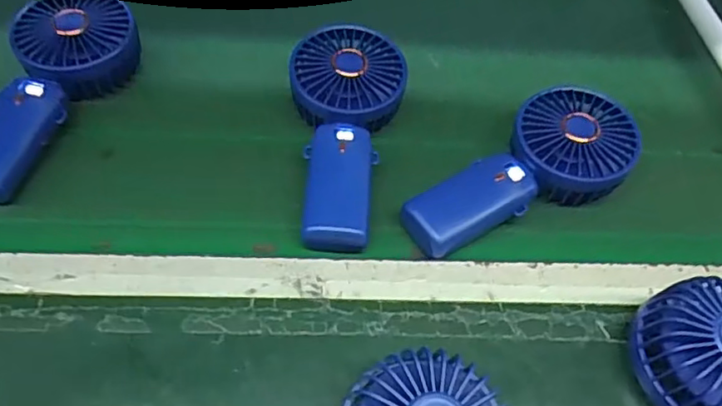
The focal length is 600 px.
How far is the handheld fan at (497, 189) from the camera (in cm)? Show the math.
Edge pixels: (401, 215), (637, 125)
Real size ≈ 17.9 cm
Size in the image = √((637 − 401)² + (215 − 125)²) = 253 px
Depth = focal length × real size / size in the image = 600 × 17.9 / 253 = 42.5 cm
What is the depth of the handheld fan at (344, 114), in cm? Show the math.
Edge pixels: (347, 24), (347, 252)
Real size ≈ 16.6 cm
Size in the image = 252 − 24 = 228 px
Depth = focal length × real size / size in the image = 600 × 16.6 / 228 = 43.7 cm
